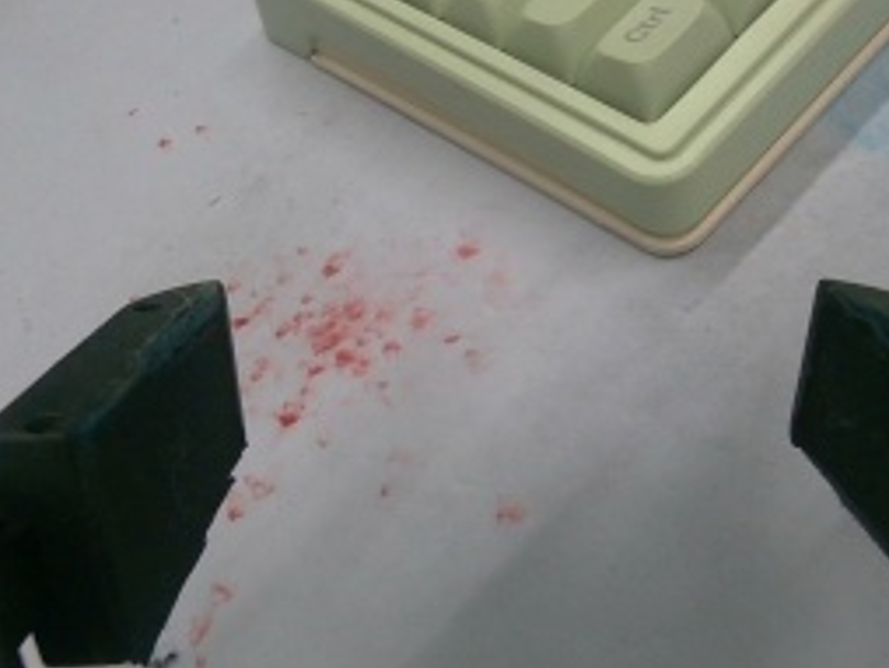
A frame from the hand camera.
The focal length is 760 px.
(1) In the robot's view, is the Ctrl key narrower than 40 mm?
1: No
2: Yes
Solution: 2
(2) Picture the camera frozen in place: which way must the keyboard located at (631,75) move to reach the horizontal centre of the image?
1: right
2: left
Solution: 2
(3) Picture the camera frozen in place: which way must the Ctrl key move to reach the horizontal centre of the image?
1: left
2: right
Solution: 1
